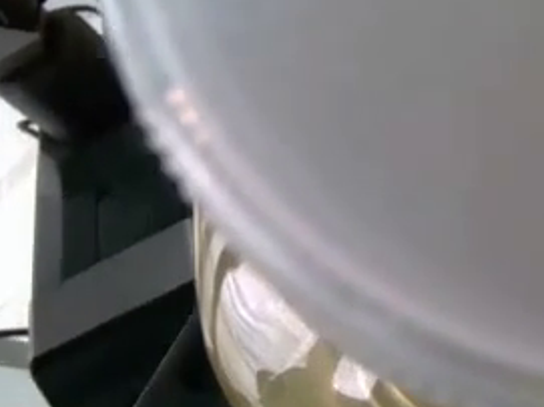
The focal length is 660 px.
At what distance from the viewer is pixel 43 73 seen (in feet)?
1.685

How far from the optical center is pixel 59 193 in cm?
54.5

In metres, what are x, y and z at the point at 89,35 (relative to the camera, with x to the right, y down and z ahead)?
(-0.132, -0.126, 0.534)

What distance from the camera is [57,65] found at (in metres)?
0.515

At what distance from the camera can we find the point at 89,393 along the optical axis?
1.570 feet

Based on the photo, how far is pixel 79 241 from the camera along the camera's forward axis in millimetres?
517

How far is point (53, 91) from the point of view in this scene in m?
0.521

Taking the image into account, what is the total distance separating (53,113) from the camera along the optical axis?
1.741 feet

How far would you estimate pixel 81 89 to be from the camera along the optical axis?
526 mm

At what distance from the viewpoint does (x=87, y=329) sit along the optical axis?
0.476 meters
